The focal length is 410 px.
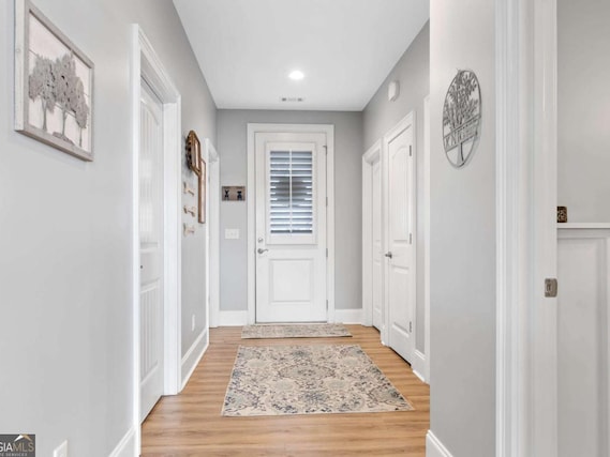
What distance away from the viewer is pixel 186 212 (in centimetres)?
317

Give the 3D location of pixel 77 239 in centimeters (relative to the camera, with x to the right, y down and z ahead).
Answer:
(-77, 4, 141)

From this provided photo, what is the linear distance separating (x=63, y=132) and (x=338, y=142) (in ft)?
13.7

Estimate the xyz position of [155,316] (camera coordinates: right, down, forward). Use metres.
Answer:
(-0.94, 0.56, 2.64)

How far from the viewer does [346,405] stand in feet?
8.50

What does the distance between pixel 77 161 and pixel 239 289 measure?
12.5 ft

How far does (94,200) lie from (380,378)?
2.39 m

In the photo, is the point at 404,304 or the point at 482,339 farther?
the point at 404,304

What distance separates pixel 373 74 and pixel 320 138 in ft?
4.22

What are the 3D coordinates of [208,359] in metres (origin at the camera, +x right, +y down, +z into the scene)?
(-0.85, 1.16, 3.68)

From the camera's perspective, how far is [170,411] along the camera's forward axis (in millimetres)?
2535

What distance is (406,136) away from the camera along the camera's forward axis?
3552 millimetres

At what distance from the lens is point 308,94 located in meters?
4.61

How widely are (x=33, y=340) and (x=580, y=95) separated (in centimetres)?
228

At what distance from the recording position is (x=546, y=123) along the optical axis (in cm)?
125

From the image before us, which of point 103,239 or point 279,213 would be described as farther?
point 279,213

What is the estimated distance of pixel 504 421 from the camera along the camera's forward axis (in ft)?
4.21

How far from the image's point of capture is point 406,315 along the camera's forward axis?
3.56 meters

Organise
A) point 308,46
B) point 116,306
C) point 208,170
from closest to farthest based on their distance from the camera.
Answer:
point 116,306 < point 308,46 < point 208,170

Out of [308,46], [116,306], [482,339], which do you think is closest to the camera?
[482,339]

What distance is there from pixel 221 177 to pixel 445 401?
3.97 meters

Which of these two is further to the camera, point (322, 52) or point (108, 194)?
point (322, 52)

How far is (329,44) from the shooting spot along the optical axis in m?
3.41
